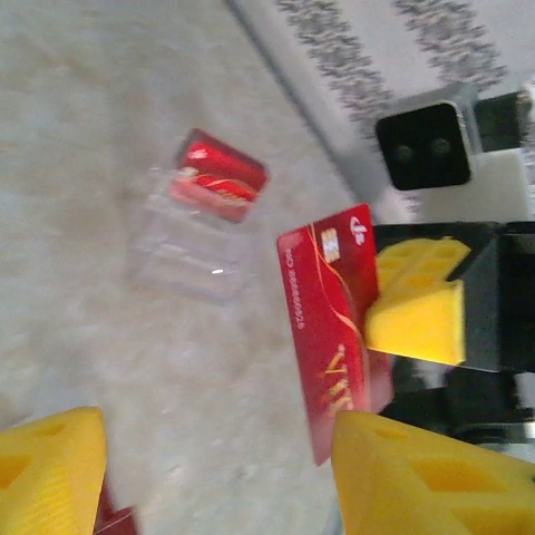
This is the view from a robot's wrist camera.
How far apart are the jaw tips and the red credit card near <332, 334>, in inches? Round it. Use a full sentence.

The straight-line distance between the gripper tips and the red credit card near <332, 334> is 3 in.

